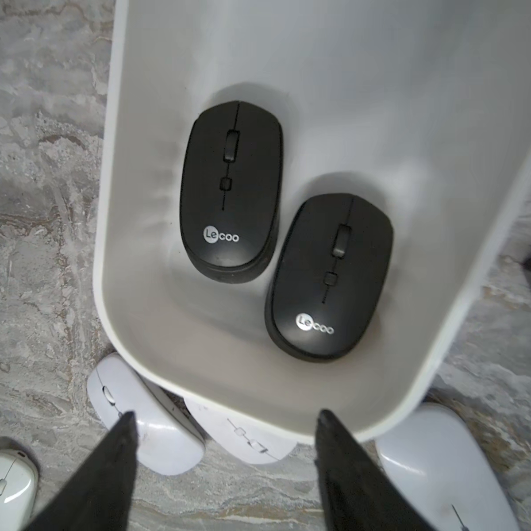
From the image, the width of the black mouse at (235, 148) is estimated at 6 centimetres.
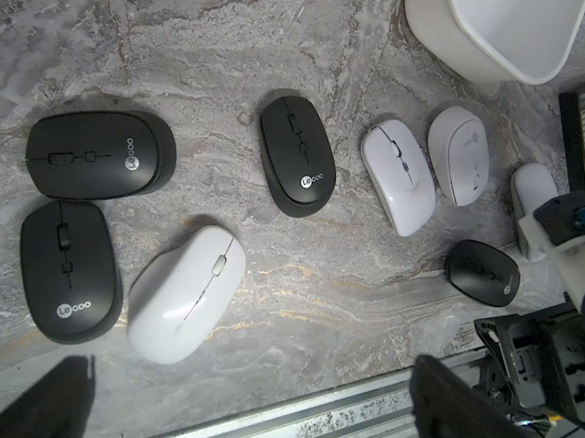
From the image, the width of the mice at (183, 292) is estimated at 7 centimetres.
